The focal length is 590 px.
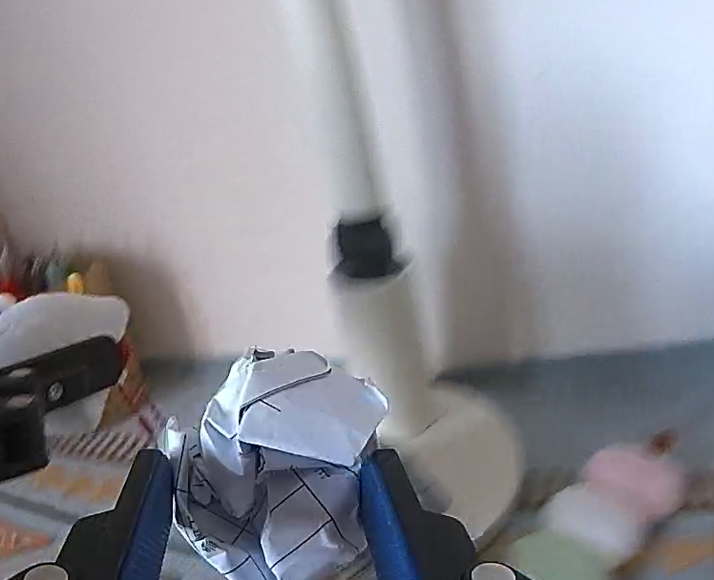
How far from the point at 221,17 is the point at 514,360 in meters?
0.293

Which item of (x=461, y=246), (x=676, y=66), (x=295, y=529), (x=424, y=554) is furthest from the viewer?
(x=461, y=246)

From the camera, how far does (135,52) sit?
0.361 metres

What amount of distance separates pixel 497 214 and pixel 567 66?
0.333 ft

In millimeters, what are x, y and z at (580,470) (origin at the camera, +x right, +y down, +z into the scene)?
(123, 94, 291)

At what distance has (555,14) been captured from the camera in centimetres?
29.7

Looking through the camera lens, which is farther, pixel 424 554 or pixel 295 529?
pixel 295 529

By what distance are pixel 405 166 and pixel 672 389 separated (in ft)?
0.707

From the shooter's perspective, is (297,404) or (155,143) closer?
(297,404)

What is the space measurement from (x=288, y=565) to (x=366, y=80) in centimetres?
29.4

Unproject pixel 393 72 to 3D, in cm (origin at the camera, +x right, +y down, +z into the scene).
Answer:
(2.5, -12.9, 33.5)

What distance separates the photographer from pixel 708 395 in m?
0.307

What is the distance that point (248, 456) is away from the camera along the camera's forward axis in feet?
0.370

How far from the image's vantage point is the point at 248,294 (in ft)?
1.403

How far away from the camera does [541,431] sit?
321 millimetres

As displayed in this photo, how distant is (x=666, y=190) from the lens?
0.326 m

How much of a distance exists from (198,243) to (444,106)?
0.664 feet

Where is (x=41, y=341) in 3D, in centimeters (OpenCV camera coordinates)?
(-10.5, 1.7, 17.8)

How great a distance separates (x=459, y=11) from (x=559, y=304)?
19.1cm

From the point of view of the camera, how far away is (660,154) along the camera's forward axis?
12.56 inches

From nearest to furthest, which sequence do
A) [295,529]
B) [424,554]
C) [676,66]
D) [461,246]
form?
[424,554] → [295,529] → [676,66] → [461,246]

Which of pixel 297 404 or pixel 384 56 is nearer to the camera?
pixel 297 404

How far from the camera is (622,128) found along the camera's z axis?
0.317m
